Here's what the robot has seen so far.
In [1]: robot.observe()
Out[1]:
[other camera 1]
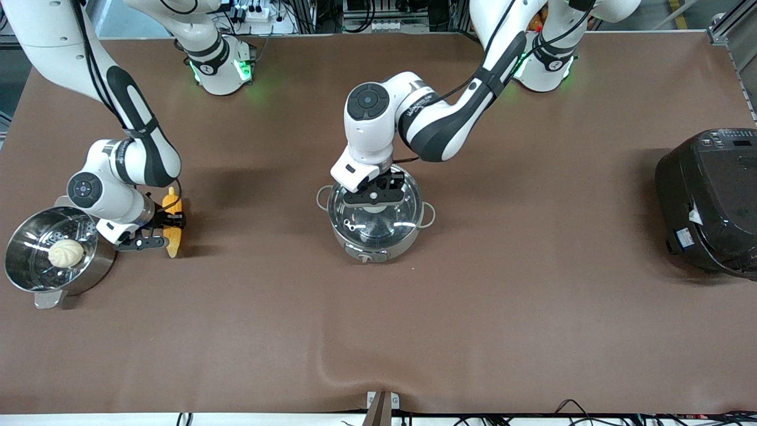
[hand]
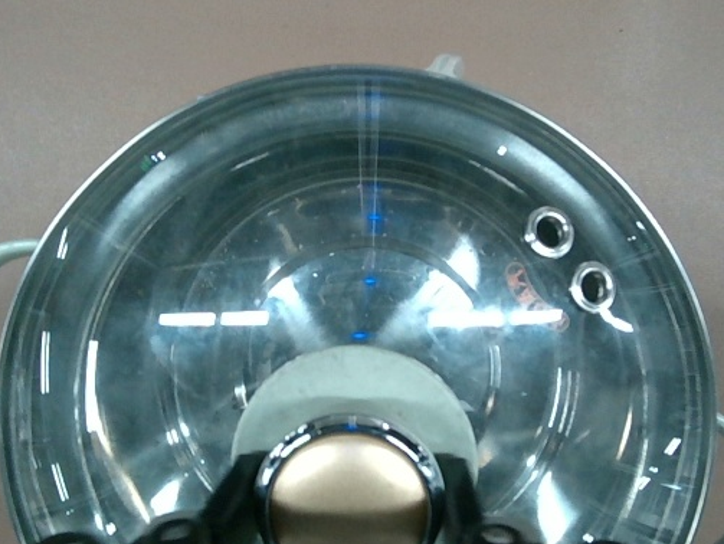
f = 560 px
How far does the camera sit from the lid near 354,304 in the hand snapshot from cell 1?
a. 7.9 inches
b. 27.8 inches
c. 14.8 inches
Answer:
a
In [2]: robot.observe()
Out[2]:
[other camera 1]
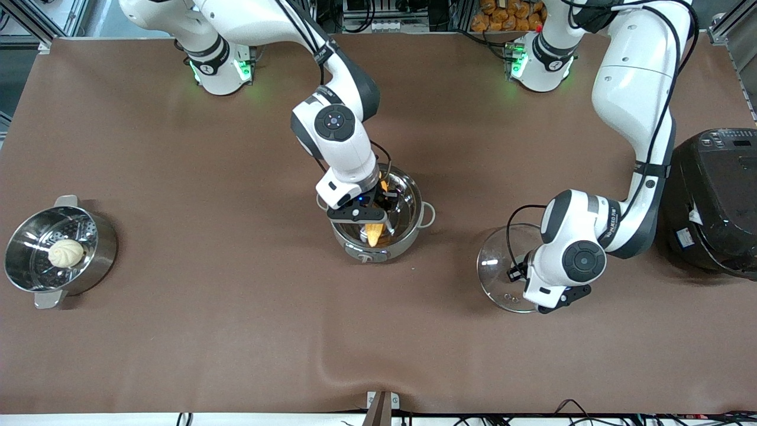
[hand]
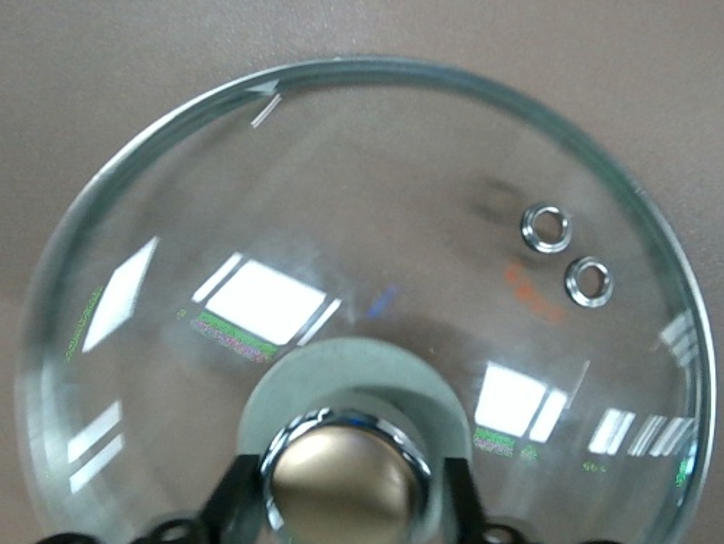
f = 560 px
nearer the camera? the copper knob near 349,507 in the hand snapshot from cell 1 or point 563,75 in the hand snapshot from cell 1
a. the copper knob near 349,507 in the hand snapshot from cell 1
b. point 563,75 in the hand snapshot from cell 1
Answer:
a
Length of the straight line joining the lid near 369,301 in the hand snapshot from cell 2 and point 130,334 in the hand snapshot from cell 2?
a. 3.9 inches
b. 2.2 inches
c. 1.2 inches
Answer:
a
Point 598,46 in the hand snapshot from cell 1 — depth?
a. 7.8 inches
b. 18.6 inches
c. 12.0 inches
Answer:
c
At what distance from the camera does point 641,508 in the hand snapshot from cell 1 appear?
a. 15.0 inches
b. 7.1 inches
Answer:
b
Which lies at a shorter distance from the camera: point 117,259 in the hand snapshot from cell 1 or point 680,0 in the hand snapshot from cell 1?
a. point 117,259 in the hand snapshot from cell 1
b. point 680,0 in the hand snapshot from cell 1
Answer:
a
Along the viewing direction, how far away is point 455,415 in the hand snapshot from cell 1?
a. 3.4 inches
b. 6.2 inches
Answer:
b
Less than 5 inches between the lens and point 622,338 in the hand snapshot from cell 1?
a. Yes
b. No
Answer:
b
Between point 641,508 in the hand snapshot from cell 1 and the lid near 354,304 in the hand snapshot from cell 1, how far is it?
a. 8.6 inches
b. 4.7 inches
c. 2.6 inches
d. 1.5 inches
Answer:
b
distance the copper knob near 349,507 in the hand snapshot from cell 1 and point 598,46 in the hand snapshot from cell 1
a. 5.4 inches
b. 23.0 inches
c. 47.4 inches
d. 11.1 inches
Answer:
d
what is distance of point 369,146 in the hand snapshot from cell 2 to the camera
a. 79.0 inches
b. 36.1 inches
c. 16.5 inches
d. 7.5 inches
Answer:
d
